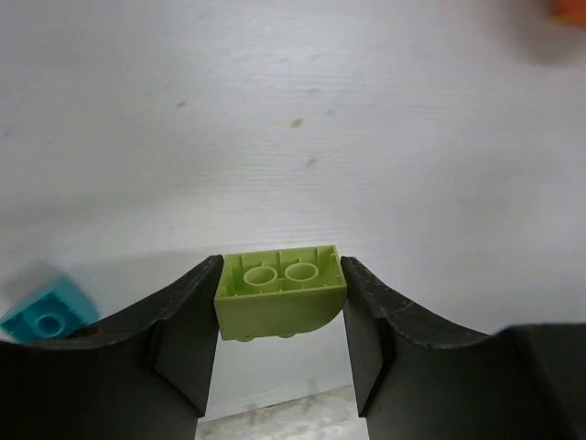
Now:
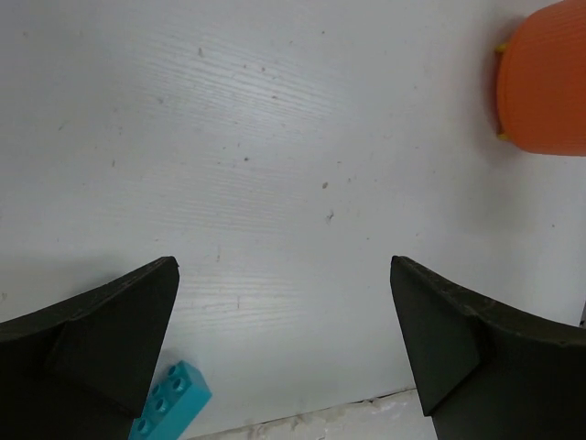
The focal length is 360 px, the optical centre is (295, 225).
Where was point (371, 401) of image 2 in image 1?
hidden
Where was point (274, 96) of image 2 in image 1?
[201, 16]
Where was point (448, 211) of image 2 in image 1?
[481, 134]
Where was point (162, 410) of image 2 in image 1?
hidden
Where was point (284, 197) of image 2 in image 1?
[242, 146]
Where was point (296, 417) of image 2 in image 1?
[307, 398]
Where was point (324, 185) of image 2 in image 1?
[296, 123]
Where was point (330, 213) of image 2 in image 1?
[309, 158]
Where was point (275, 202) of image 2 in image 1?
[230, 153]
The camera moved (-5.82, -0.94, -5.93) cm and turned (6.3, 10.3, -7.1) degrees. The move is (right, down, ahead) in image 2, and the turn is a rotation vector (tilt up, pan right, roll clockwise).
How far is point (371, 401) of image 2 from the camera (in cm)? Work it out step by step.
In image 1: hidden, so can't triangulate
Depth ~ 36.9 cm
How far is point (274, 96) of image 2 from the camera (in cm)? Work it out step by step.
In image 1: (201, 16)
Lens distortion: small
Without the rotation = (201, 16) rotated by (-6.3, -10.3, 7.1) degrees = (161, 42)
Shift in x = 161 - 274 = -113 px
Pixels from centre = 161 - 295 = -134 px
Depth = (focal length * move right - pixels from centre * move ahead) / shift = (360 * (-5.82) - (-134) * (-5.93)) / (-113) = (-2095.2 - 794.62) / (-113) = -2889.82 / (-113) = 25.6 cm
